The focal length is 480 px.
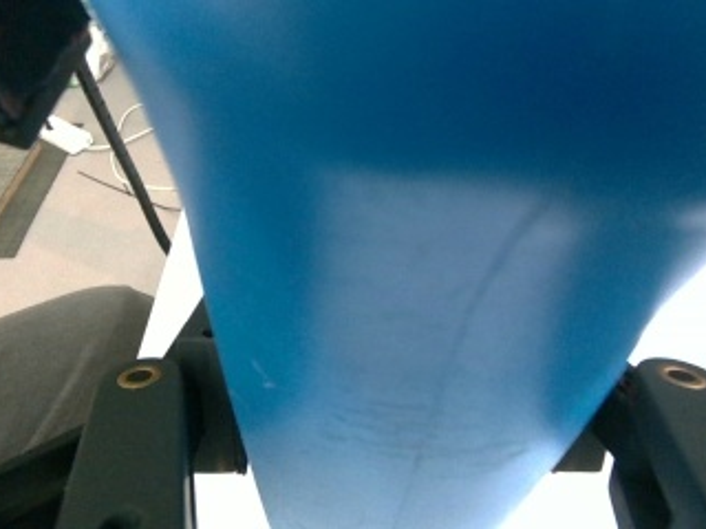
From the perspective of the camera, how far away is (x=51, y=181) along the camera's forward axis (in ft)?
5.207

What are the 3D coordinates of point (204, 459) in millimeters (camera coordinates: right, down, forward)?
(-26, 34, 81)

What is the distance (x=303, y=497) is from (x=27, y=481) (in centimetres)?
4.3

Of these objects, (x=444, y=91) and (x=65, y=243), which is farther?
(x=65, y=243)

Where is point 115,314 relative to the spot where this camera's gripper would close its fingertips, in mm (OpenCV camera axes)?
(-223, 39, 320)

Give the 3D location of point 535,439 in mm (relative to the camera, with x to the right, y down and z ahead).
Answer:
(27, 26, 72)

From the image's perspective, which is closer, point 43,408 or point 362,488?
point 362,488

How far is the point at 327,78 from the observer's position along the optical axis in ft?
0.116

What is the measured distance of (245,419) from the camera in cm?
7.4

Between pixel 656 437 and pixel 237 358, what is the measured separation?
57 millimetres

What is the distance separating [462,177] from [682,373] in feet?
0.195

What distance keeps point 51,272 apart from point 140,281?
265 millimetres

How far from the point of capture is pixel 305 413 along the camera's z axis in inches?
2.61

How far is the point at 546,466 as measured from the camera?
8.2 centimetres

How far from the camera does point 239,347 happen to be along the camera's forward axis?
0.203 feet

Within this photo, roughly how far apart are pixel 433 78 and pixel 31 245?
5.455 ft

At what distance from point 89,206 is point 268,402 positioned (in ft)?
5.533

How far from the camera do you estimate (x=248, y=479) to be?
27.7 cm

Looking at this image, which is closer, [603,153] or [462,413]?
[603,153]

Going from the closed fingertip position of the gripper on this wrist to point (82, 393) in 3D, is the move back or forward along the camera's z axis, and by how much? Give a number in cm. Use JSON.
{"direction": "forward", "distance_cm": 28.0}

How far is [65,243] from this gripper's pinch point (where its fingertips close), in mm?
1557

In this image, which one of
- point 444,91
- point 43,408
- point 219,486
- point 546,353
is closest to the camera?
point 444,91

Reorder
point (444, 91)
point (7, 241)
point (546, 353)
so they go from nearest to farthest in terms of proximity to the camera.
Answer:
point (444, 91)
point (546, 353)
point (7, 241)

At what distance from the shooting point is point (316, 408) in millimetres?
65

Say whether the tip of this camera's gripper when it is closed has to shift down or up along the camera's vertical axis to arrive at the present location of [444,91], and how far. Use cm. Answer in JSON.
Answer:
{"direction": "up", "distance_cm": 1.9}

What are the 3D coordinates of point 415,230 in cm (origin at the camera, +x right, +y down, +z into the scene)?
(0.6, -0.3, 4.4)

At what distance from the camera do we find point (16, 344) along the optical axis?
393 mm
